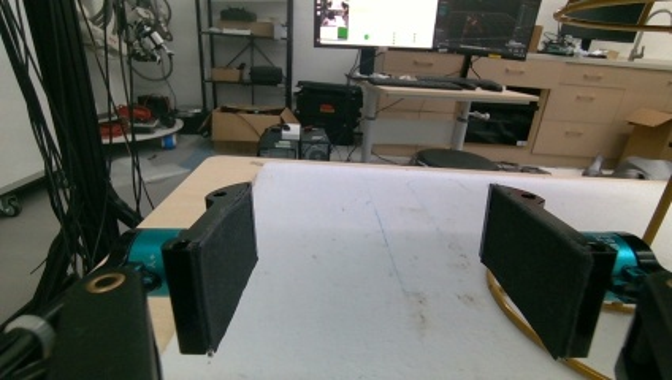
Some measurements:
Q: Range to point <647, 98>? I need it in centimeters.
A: 263.6cm
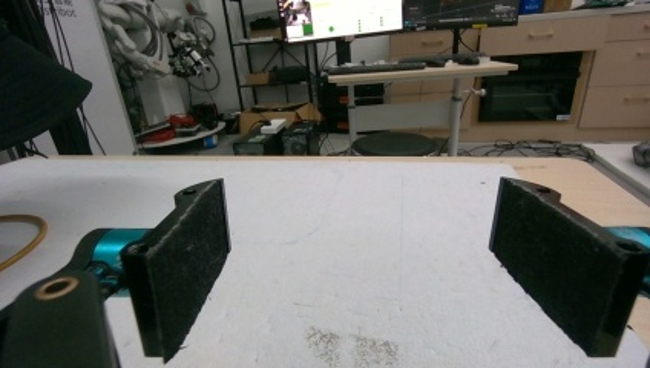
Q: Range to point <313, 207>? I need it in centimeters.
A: 33.4cm
